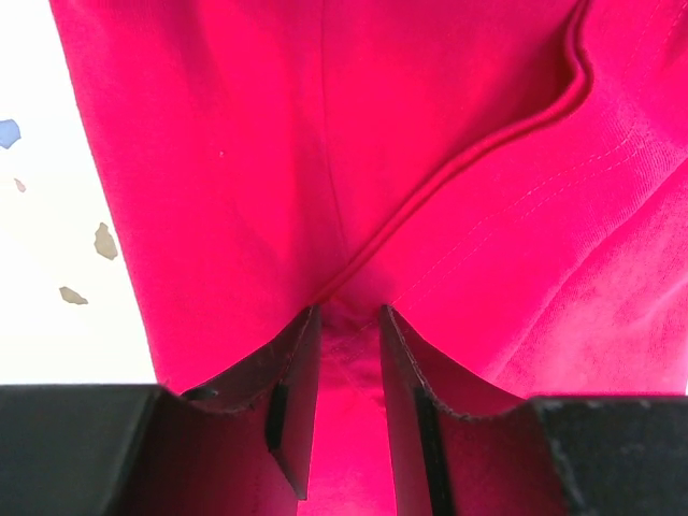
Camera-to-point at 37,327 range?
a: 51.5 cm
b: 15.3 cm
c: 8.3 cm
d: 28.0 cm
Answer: b
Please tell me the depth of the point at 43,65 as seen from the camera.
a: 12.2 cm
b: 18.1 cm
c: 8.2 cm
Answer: a
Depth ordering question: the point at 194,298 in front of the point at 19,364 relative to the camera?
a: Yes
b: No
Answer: a
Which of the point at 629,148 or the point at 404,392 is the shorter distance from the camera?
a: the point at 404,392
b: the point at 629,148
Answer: a
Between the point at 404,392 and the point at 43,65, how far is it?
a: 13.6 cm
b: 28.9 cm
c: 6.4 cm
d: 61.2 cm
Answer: a
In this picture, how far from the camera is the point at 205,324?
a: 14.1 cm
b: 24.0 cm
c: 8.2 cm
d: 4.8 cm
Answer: a
